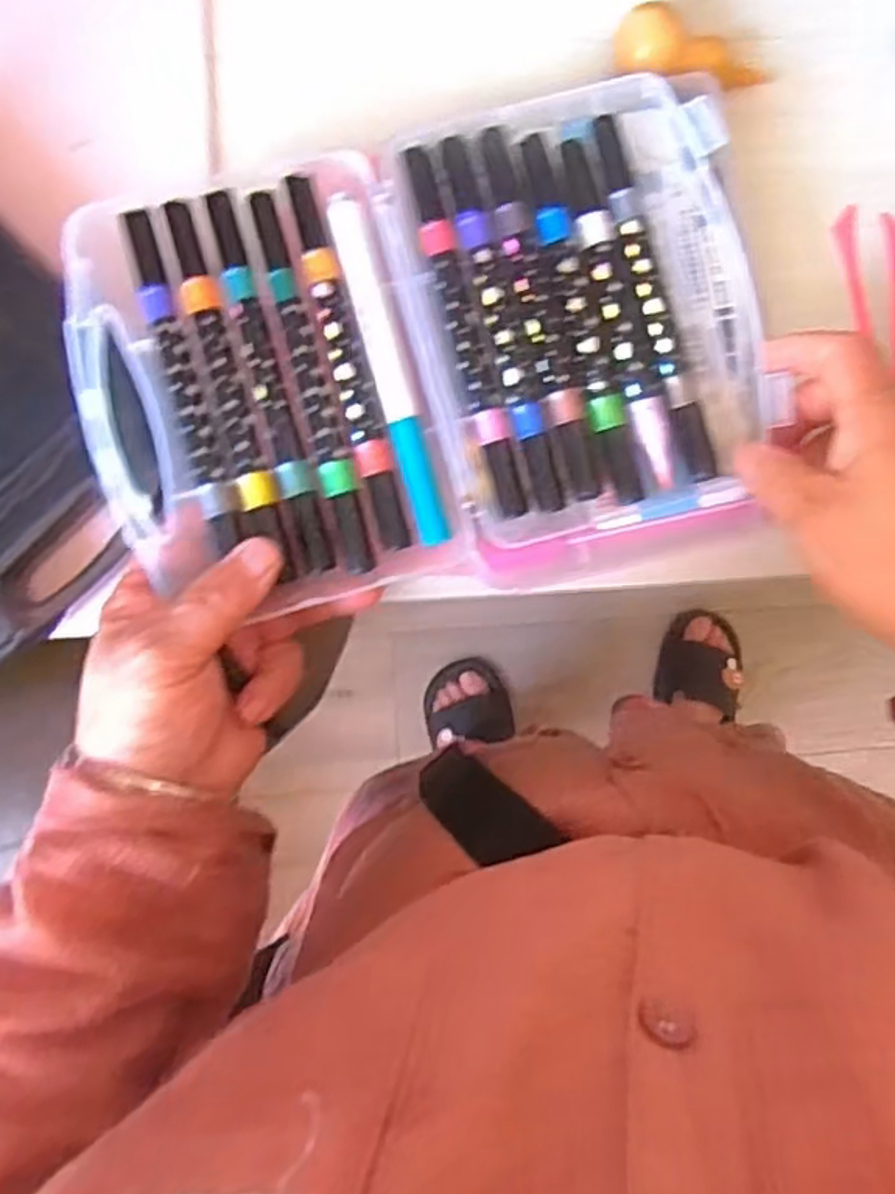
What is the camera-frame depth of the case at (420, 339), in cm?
34.1
